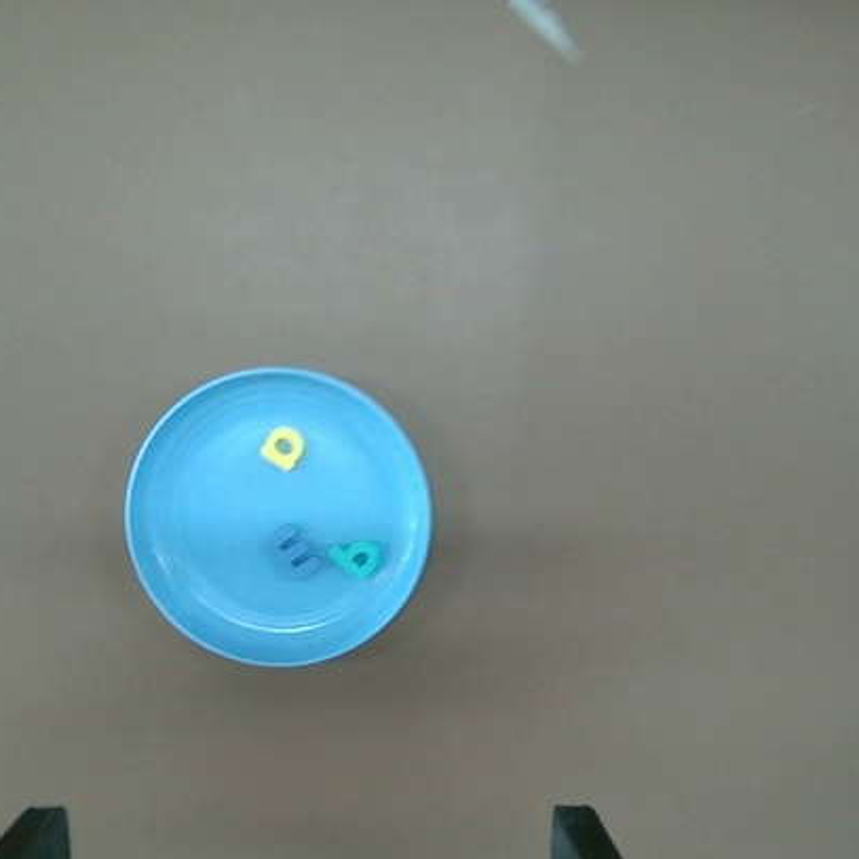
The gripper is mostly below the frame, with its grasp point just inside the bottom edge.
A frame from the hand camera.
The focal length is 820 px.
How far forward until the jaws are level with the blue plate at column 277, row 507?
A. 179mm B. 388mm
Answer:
B. 388mm
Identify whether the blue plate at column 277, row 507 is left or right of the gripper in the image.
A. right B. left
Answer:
B. left
